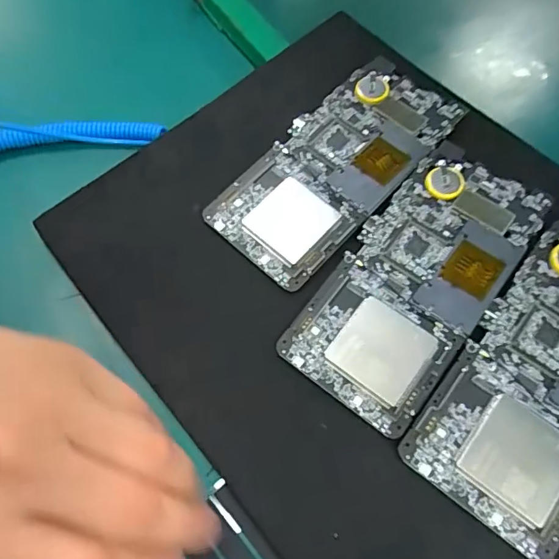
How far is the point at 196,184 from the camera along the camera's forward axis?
286 millimetres

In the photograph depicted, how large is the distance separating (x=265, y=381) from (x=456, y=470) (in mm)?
95

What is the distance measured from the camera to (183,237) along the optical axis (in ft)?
0.90

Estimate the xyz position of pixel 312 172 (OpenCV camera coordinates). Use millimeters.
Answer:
(19, -62, 277)

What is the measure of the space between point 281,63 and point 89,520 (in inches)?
11.05

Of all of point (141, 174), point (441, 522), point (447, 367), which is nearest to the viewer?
point (441, 522)

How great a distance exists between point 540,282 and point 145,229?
21.4cm

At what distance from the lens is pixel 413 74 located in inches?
11.58

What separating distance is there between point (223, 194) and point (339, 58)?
116 millimetres

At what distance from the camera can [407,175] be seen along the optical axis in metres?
0.27

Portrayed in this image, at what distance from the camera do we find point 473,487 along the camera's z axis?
0.21 meters

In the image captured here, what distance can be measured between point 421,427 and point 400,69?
0.21 metres

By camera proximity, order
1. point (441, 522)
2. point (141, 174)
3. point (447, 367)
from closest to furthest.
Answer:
point (441, 522) → point (447, 367) → point (141, 174)

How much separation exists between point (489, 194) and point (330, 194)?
0.280ft

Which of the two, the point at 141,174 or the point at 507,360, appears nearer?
the point at 507,360

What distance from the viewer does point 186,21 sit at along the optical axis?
56.9 cm

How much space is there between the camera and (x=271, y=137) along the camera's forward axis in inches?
11.27

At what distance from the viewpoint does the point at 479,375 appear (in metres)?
0.23

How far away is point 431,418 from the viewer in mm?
220

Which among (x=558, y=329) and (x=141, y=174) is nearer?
(x=558, y=329)

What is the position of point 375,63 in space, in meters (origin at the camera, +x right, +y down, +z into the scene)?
(0.059, -0.134, 0.298)

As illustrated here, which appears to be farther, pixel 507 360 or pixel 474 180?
pixel 474 180

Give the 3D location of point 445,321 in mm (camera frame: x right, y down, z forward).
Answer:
(81, 20, 234)
